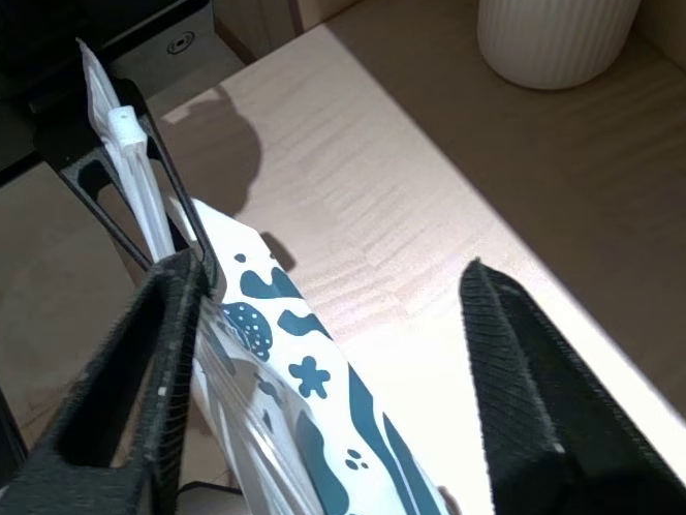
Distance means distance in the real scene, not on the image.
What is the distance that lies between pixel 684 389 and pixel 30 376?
3.830ft

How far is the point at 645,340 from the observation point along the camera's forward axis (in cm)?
35.5

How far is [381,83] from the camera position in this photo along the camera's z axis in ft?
1.478

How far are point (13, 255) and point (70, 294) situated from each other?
18.1cm

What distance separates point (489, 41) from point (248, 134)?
0.161 m

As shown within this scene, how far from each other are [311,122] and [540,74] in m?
0.143

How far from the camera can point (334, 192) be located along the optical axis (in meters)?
0.416

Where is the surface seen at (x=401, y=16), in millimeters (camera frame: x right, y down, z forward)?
(39, -166, 474)

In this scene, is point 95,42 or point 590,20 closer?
point 95,42

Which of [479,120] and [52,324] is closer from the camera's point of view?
[479,120]

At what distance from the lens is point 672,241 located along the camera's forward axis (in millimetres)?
379

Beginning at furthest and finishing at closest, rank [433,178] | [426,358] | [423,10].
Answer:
1. [423,10]
2. [433,178]
3. [426,358]

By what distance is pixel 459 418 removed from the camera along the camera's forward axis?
1.131 ft

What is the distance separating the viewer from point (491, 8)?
1.338 ft

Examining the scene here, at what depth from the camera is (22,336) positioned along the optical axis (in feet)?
4.107

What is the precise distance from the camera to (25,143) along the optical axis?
0.231 metres

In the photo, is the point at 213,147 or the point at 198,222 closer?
the point at 198,222

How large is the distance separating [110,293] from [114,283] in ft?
0.072

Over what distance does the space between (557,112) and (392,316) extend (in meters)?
0.167

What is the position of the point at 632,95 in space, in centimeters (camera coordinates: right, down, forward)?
(17.4, -9.7, 42.6)

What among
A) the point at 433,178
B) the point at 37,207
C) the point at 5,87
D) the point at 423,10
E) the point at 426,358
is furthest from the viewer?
the point at 37,207

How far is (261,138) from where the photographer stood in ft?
1.450

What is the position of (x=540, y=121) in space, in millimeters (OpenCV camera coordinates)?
(119, -82, 424)
